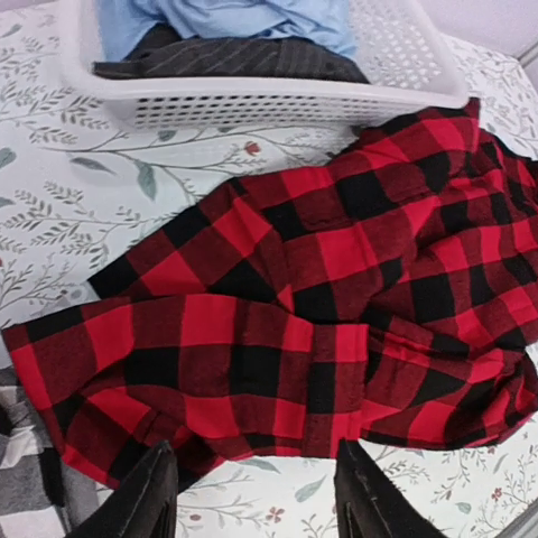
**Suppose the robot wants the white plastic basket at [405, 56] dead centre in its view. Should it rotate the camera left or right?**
Right.

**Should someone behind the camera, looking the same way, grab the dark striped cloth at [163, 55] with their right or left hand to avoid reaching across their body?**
Left.

